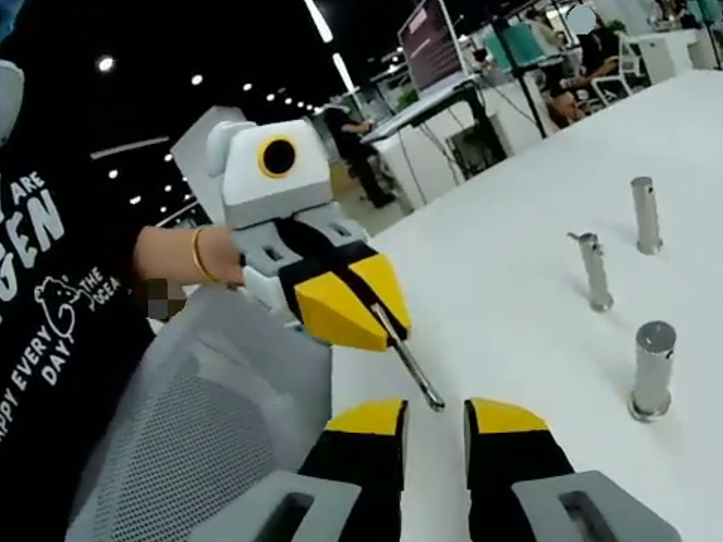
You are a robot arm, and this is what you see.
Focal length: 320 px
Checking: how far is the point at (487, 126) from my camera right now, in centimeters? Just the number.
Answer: 79.3
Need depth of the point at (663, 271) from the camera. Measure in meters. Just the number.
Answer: 0.162
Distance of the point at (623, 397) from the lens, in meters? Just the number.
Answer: 0.127
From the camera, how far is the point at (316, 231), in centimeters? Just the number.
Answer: 19.8
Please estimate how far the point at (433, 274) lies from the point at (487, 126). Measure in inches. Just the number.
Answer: 25.6
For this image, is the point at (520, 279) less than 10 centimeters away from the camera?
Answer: no
